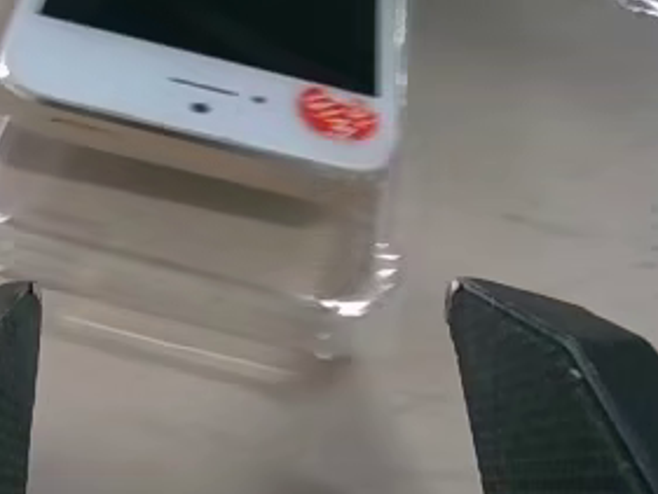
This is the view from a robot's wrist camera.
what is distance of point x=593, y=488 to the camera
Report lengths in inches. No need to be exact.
3 in

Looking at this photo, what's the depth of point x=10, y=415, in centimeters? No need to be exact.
9 cm

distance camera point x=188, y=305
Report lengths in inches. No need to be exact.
5 in

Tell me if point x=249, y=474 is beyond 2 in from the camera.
yes

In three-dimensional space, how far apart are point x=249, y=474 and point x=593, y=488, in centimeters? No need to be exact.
4 cm

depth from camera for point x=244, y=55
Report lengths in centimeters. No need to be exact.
13 cm

